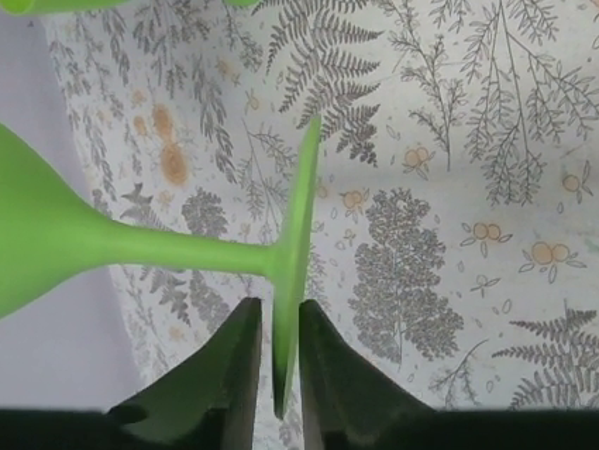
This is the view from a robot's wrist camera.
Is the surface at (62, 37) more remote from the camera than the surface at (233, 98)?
Yep.

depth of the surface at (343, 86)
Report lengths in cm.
36.6

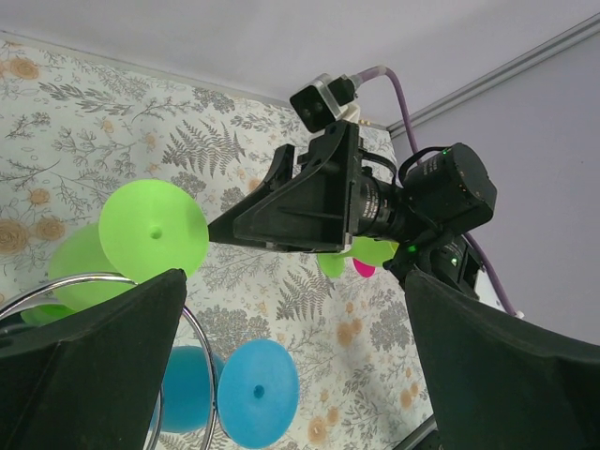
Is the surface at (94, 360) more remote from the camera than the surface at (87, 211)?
Nope.

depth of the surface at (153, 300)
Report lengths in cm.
11.8

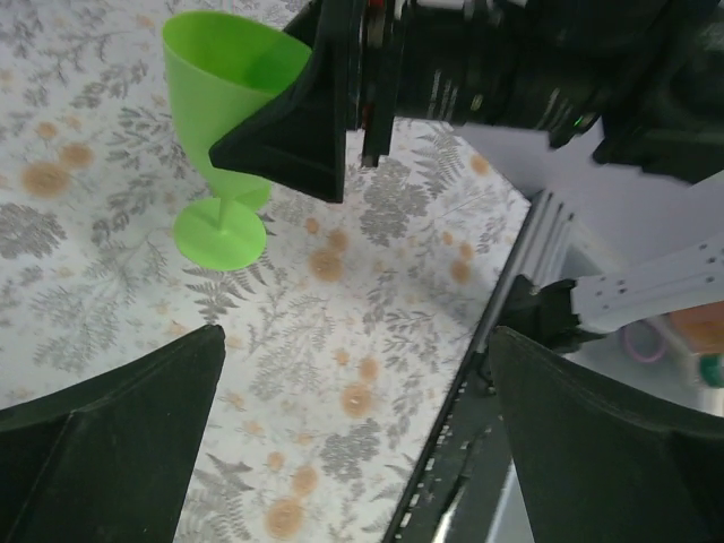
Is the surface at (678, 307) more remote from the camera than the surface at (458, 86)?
Yep.

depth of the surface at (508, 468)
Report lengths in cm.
60.5

